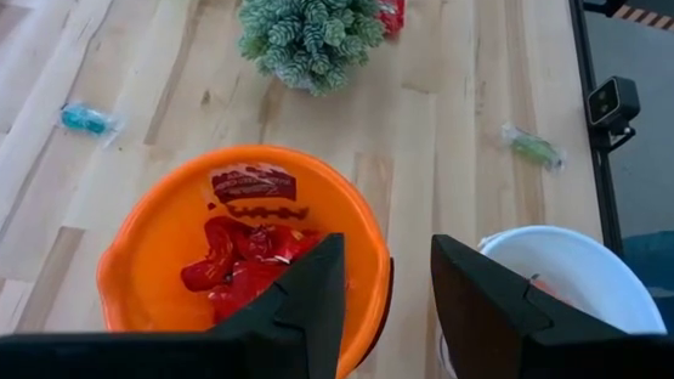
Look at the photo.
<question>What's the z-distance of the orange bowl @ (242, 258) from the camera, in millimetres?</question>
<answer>Roughly 314 mm.</answer>
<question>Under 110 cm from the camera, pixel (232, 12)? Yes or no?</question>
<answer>Yes.</answer>
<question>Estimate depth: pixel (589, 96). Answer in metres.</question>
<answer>Roughly 0.468 m.</answer>
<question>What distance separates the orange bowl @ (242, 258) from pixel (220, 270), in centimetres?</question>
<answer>Roughly 1.8 cm.</answer>
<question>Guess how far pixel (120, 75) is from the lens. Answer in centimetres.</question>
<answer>Roughly 44.2 cm.</answer>
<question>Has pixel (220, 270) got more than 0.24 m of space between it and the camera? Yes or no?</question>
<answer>Yes.</answer>
